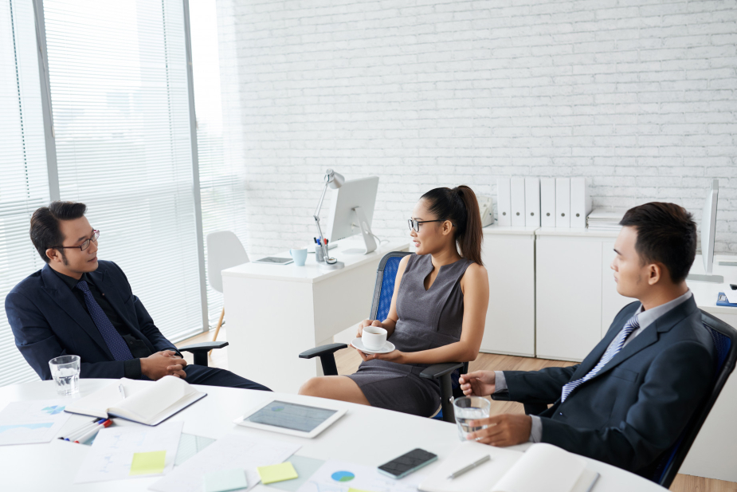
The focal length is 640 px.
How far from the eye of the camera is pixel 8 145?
3.38 meters

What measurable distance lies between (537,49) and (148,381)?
3431 mm

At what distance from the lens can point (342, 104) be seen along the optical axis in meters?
4.97

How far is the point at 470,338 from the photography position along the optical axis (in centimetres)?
228

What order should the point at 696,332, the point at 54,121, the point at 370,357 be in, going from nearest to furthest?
the point at 696,332 < the point at 370,357 < the point at 54,121

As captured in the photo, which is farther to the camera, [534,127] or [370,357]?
[534,127]

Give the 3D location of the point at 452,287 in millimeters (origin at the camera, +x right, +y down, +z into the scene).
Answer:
(317, 155, 2385)

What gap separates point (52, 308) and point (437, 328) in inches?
54.6

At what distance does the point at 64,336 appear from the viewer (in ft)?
7.42

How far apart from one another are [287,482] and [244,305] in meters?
2.19

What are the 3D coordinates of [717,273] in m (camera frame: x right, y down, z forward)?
(1.74, 0.14, 3.17)

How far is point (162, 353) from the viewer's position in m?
2.31

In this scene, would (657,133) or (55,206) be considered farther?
(657,133)

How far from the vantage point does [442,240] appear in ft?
8.06

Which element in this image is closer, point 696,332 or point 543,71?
point 696,332

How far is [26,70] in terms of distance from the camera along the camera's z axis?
11.4 feet

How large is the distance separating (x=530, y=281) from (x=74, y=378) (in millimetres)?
2944

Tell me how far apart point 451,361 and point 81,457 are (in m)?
1.26

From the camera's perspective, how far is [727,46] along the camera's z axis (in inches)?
150

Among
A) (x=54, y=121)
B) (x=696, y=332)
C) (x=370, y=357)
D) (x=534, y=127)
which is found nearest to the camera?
(x=696, y=332)

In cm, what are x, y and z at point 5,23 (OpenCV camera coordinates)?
(-192, -117, 335)

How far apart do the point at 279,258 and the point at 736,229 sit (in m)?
2.85

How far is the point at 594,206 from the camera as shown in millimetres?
4305
